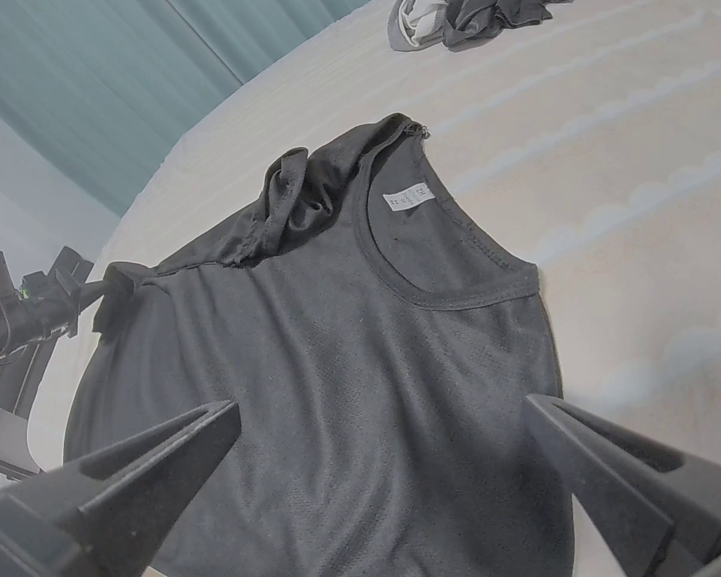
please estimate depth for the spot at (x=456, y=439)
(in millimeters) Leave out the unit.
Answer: 125
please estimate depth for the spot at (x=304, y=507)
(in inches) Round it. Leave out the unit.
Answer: 6
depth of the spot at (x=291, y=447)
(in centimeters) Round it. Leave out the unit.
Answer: 16
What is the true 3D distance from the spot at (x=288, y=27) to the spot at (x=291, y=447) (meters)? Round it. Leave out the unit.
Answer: 1.69
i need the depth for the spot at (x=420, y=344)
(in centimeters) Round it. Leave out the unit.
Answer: 16
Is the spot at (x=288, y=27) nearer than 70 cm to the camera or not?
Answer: No
